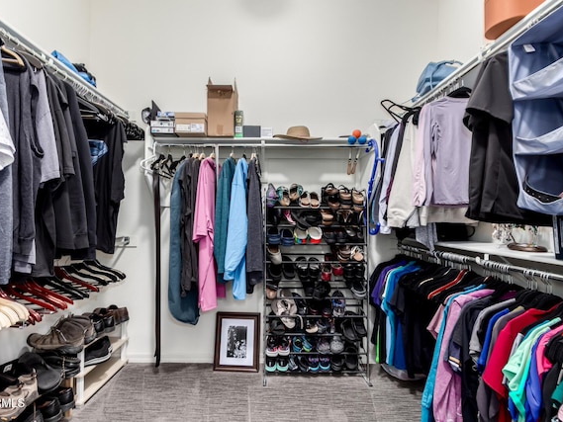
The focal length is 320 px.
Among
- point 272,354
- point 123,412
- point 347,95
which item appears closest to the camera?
point 123,412

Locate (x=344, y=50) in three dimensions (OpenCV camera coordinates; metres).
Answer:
(0.55, -1.41, 2.83)

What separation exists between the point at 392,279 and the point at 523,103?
135 cm

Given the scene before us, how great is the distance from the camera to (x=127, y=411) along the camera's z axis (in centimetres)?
200

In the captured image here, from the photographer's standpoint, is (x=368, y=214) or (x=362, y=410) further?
(x=368, y=214)

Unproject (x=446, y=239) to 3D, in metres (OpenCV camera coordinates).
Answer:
(1.13, 0.20, 2.24)

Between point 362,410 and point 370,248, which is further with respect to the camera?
point 370,248

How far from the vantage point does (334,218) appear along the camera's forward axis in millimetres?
2488

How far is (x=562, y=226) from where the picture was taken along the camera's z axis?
124 cm

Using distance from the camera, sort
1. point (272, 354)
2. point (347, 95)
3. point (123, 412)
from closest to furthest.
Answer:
point (123, 412)
point (272, 354)
point (347, 95)

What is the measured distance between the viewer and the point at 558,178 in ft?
3.99

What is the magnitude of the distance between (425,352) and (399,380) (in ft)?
1.74

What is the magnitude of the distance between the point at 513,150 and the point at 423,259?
1302 mm

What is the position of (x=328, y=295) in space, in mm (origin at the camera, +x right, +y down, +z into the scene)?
(369, 666, 2514)

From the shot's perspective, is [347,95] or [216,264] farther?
[347,95]

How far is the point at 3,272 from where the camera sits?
1.15 meters

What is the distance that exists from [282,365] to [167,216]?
154 cm

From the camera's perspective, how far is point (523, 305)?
1395 mm

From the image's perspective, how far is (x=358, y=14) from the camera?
2.84 metres

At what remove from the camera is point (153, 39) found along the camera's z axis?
2.77m

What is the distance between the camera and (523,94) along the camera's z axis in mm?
1205

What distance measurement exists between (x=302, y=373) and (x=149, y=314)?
53.7 inches

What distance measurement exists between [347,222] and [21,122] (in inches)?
79.5
